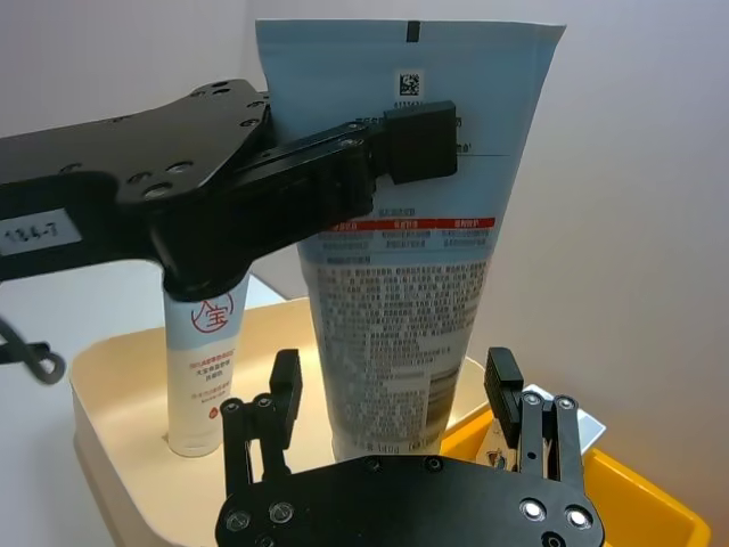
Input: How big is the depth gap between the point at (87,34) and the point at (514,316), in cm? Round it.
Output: 17 centimeters
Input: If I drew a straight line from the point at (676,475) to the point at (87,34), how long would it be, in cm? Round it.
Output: 85 centimeters
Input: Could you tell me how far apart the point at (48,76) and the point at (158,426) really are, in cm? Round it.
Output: 53 centimeters
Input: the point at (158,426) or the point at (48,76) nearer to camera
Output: The point at (158,426)
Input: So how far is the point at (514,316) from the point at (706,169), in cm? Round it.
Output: 20 centimeters
